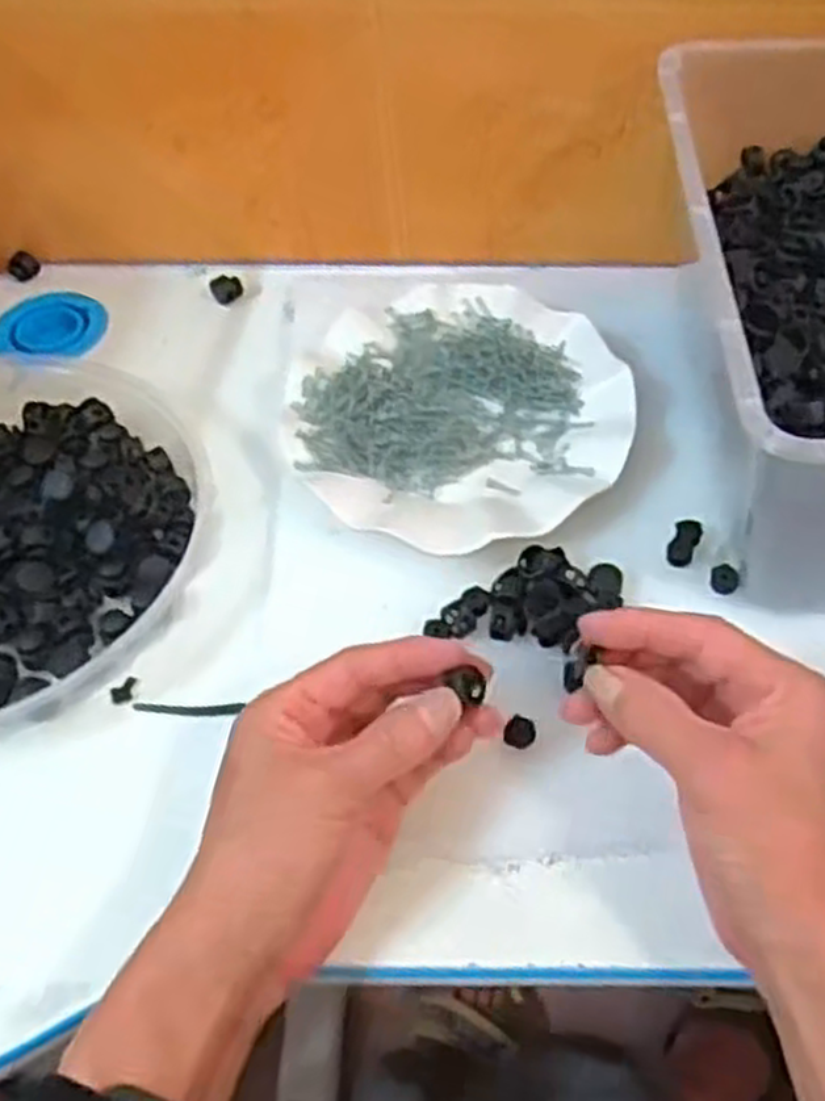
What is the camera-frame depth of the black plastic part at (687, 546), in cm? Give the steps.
Edges: (693, 519), (674, 567)
True span across the line of sight ≈ 2.6 cm
Apparent span = √((693 − 674)² + (567 − 519)²) = 52 px
Focal length ≈ 1030 px
Distance = focal length × true span / apparent span = 1030 × 2.6 / 52 = 51.5 cm
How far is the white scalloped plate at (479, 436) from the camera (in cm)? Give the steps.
Edges: (283, 421), (636, 418)
True span across the line of sight ≈ 19.1 cm
Apparent span = √((636 − 283)² + (421 − 418)²) = 353 px
Distance = focal length × true span / apparent span = 1030 × 19.1 / 353 = 55.7 cm
